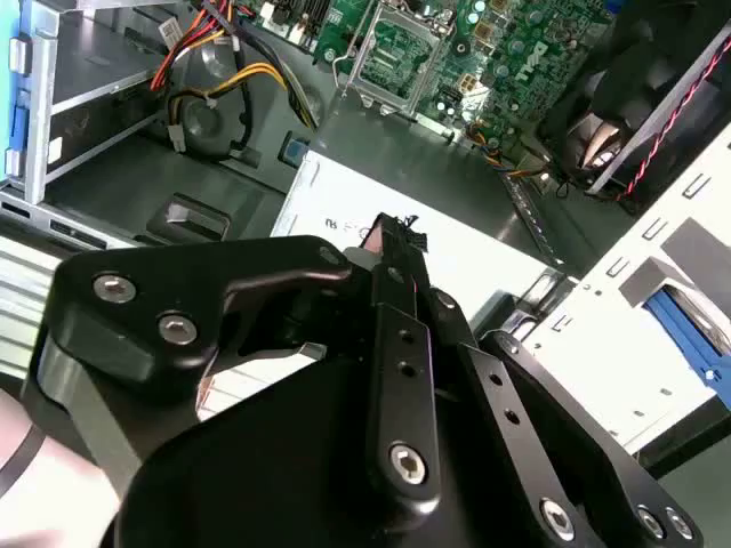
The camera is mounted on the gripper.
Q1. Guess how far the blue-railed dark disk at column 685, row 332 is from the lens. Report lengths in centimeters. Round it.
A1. 32 cm

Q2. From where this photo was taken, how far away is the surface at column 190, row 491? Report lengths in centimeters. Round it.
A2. 5 cm

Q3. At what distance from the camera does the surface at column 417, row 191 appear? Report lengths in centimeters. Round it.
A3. 22 cm

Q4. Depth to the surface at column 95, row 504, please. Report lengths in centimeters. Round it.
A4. 38 cm

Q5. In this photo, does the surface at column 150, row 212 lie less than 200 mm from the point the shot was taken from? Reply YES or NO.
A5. NO

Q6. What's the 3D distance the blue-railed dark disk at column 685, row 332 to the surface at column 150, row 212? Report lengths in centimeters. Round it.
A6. 37 cm

